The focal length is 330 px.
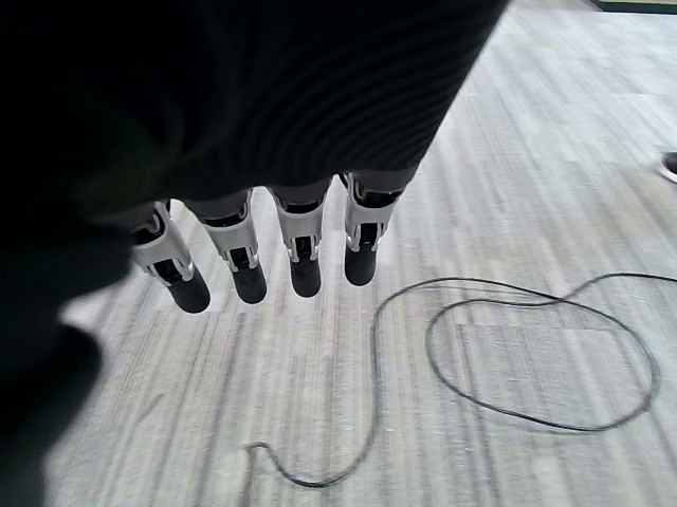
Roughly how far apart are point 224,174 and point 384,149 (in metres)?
0.034

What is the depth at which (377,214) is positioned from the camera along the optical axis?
0.124 meters

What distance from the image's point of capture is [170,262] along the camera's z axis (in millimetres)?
114

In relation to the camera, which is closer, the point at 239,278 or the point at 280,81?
the point at 280,81

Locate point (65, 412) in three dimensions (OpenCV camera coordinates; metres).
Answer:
(-0.047, 0.026, 0.061)

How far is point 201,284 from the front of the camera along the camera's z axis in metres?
0.135

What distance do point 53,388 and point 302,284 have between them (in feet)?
0.462

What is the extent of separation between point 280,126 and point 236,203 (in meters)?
0.047

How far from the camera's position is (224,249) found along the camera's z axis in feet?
0.443

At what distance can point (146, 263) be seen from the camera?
0.351ft

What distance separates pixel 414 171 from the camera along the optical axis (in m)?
0.099

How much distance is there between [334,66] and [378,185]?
0.056 meters

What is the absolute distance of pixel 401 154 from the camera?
0.255ft

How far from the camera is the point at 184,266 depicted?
121mm

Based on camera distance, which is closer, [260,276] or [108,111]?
[108,111]

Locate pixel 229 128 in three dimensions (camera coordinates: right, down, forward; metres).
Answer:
(-0.014, -0.021, 0.050)

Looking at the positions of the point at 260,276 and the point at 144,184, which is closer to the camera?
the point at 144,184

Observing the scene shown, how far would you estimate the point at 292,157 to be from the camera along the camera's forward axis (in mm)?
64

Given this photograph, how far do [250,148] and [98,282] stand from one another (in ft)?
0.110

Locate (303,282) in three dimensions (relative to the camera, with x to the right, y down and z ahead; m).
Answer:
(-0.011, 0.007, 0.189)
